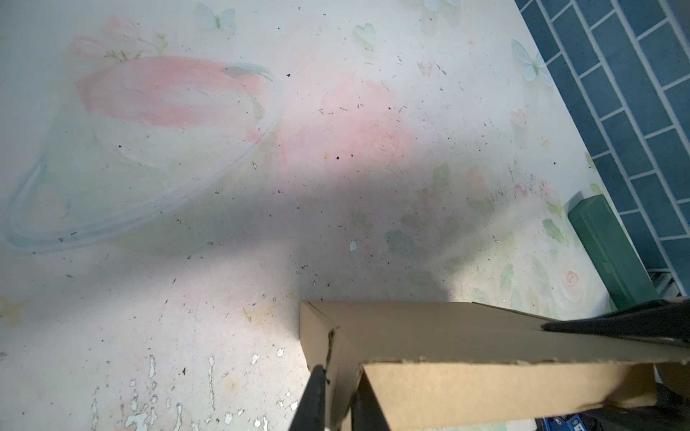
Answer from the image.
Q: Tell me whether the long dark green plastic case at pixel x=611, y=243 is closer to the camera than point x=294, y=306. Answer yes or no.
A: No
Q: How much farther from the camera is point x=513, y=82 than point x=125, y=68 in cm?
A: About 20.0 cm further away.
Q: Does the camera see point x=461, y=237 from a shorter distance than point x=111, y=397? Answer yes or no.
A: No
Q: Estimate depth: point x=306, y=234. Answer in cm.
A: Around 26.9 cm.
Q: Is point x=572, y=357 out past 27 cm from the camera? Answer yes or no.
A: No
